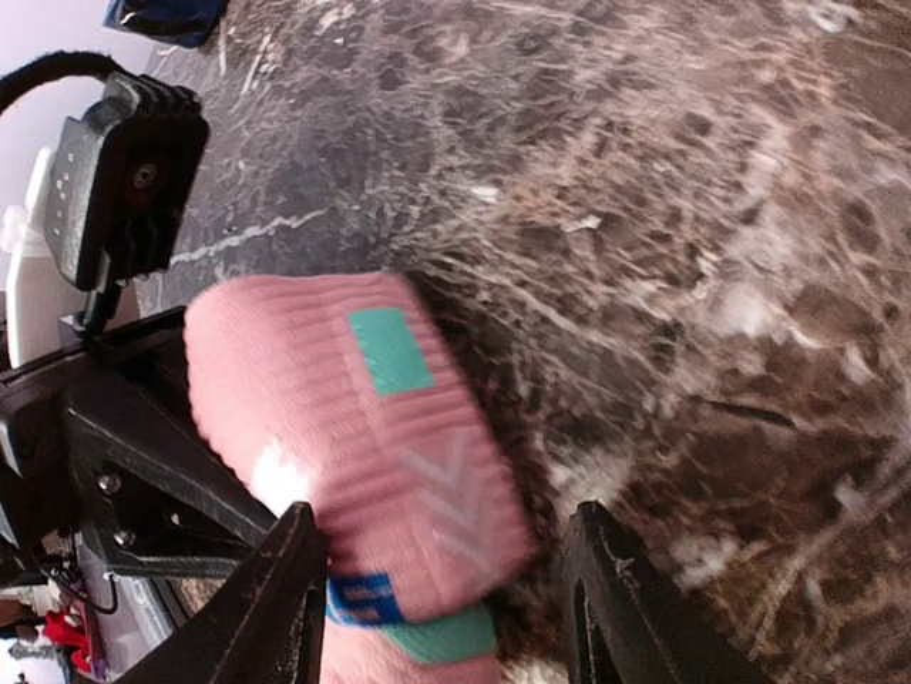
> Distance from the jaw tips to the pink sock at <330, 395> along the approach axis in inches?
1.0 inches
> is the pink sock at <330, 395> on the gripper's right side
no
